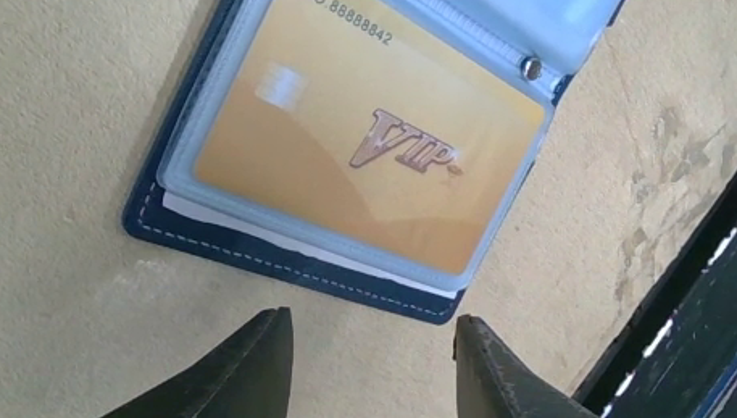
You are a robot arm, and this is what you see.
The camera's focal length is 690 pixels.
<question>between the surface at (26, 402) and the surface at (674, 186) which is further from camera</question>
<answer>surface at (674, 186)</answer>
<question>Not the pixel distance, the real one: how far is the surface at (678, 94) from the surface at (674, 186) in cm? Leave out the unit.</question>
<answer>3.6</answer>
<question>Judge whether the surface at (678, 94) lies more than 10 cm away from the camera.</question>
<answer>Yes</answer>
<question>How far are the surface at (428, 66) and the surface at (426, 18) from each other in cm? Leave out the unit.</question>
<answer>1.2</answer>
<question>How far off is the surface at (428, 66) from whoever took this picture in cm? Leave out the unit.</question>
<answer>17.1</answer>
